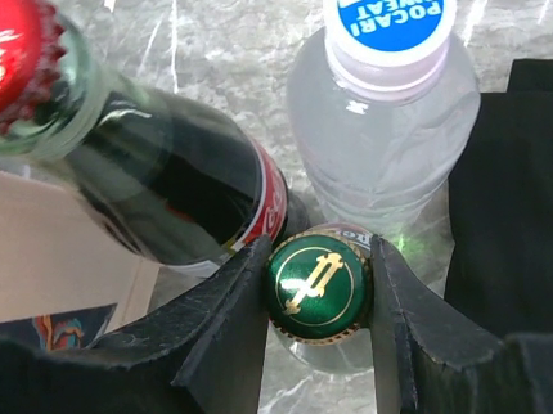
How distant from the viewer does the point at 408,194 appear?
0.168 meters

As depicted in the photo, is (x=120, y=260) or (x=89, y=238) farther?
(x=120, y=260)

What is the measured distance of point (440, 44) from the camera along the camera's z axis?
0.346ft

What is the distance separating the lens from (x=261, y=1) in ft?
1.131

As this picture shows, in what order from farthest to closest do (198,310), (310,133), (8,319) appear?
(8,319), (310,133), (198,310)

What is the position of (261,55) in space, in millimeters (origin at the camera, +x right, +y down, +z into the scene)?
(-9, -101, 338)

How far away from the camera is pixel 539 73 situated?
0.936ft

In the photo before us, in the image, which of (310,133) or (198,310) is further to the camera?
(310,133)

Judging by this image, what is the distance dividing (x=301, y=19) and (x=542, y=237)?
20.7 centimetres

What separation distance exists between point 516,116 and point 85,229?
24.0cm

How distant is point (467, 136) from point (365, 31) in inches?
2.68

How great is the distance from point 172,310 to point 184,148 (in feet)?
0.164

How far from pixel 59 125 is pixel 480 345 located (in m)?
0.077

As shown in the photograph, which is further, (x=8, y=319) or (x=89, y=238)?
(x=89, y=238)

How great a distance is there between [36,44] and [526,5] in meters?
0.329

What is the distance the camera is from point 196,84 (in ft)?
1.120

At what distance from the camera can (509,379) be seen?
0.039 meters

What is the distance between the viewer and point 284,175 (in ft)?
1.053

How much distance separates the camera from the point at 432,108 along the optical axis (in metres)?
0.135

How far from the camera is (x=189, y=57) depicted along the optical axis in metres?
0.346

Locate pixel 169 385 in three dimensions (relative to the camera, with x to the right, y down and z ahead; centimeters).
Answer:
(-1.5, 2.6, 7.6)

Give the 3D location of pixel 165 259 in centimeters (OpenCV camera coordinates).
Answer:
(-3.4, 1.6, 16.3)

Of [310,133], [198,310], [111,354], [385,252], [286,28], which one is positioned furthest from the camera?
[286,28]
